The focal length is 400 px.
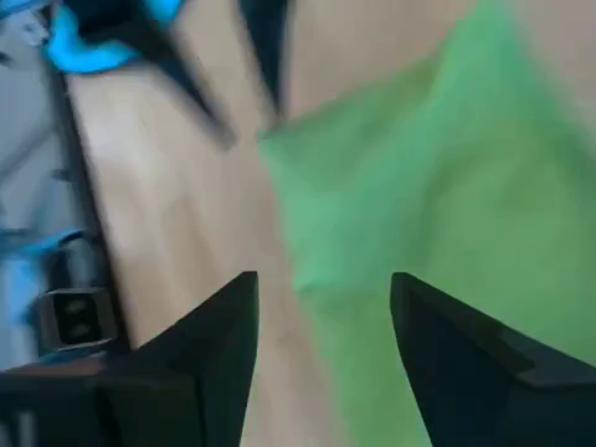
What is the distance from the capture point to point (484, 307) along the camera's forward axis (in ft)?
0.66

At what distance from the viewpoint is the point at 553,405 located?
0.170 feet

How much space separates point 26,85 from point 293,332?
0.41m

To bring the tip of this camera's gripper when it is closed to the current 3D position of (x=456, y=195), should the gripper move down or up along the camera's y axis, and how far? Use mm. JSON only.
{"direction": "up", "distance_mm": 33}

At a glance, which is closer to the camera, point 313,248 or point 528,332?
point 528,332

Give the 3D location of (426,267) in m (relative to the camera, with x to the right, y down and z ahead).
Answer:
(0.068, 0.023, 0.215)

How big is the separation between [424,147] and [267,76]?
0.10 metres

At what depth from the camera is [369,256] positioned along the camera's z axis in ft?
0.76

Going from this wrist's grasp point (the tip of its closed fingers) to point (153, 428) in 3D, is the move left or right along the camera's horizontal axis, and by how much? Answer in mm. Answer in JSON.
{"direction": "left", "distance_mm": 24}

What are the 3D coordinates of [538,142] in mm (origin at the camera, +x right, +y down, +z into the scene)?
(118, -40, 198)

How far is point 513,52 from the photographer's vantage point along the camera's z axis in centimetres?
21.0

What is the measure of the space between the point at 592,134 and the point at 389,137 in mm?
97

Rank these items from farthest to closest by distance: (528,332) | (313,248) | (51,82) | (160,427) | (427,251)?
(51,82) > (313,248) > (427,251) > (528,332) > (160,427)

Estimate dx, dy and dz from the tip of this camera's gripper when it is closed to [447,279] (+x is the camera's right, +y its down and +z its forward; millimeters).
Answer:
(68, 11, 100)

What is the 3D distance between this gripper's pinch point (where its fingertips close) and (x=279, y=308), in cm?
14.9

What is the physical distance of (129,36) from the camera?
0.14 m

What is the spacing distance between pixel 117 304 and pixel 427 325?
292 millimetres

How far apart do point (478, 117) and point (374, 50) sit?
0.256ft

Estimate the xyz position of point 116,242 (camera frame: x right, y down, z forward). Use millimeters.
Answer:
(-151, 16, 333)

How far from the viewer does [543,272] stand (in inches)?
7.49

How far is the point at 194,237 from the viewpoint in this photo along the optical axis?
29.4 centimetres

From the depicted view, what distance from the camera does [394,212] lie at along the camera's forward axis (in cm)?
22.7

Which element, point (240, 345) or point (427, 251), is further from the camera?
point (427, 251)

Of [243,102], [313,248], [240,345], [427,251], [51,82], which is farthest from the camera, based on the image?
[51,82]

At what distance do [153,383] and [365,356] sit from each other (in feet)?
0.66

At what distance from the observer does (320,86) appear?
10.29 inches

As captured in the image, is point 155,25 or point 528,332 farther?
point 528,332
